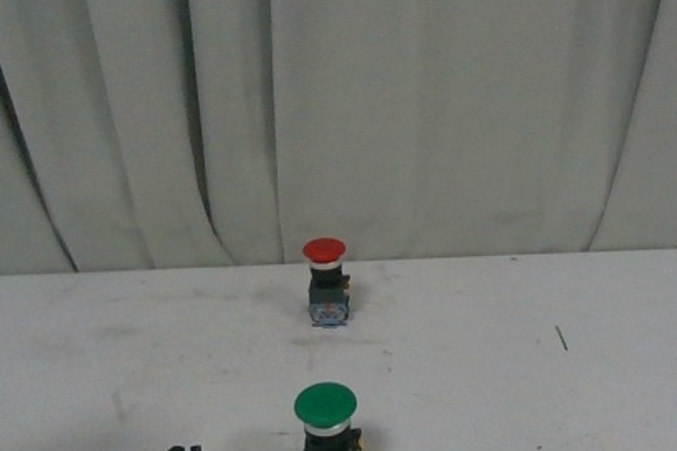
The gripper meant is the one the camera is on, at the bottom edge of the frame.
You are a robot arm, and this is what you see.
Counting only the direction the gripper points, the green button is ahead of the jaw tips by two hundred thirty-nine millimetres.
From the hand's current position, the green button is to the left.
